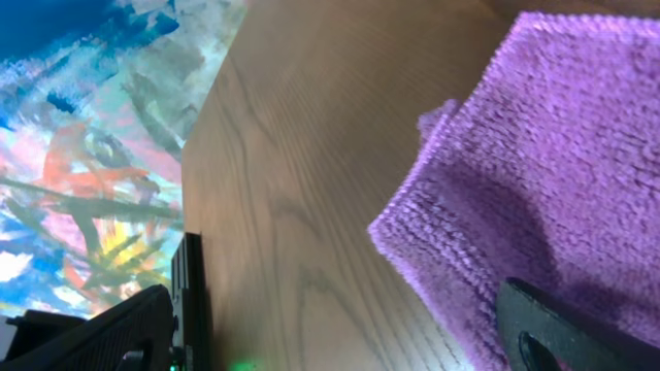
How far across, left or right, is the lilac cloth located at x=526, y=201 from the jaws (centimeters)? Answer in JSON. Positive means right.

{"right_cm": 6.0}

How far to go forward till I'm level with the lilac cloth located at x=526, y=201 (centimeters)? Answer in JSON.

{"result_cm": 1.7}

